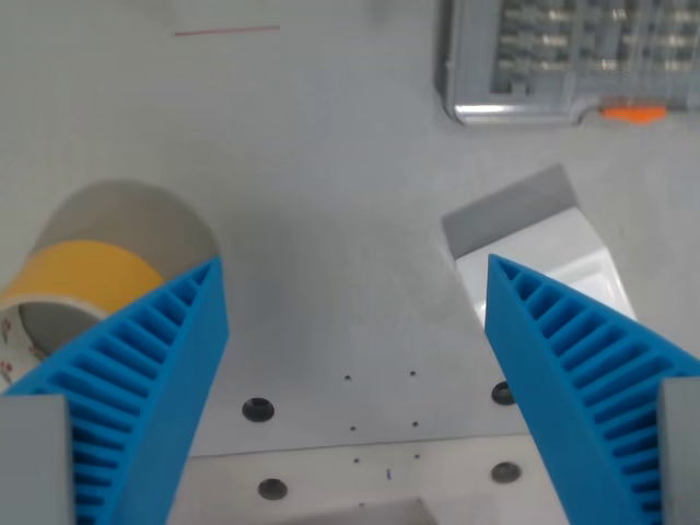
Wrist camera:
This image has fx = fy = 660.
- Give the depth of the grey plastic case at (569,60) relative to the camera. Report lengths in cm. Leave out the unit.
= 27.2
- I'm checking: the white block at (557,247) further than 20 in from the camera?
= no
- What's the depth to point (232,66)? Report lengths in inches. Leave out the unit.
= 11.3
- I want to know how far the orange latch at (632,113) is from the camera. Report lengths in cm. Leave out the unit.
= 28.2
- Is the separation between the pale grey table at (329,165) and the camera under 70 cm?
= yes
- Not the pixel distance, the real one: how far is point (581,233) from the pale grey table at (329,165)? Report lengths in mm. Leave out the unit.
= 118
